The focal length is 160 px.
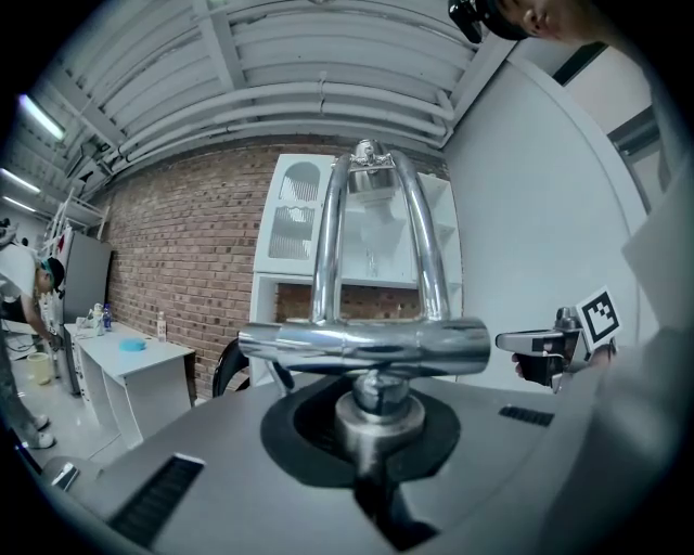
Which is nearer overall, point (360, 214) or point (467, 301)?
point (360, 214)

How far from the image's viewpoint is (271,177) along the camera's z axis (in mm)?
1023

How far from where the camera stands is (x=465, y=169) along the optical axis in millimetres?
998

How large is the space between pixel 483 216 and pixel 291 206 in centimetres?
120.4

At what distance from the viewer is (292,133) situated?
109.8 cm

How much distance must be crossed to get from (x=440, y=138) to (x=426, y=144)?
9.68 inches

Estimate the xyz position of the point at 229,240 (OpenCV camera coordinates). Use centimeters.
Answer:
(-79.5, -26.3, 93.8)

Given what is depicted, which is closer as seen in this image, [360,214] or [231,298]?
[360,214]

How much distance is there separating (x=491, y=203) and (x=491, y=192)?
0.08m

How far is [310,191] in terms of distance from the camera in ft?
2.32

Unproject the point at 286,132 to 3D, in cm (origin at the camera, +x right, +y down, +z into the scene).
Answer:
(-53.7, -127.8, 109.2)

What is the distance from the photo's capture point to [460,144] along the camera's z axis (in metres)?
1.00

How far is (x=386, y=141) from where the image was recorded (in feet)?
3.84

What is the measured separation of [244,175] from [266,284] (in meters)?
0.97

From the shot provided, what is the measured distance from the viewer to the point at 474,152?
874 millimetres

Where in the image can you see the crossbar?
(364,346)

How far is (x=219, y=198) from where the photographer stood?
3.154 ft
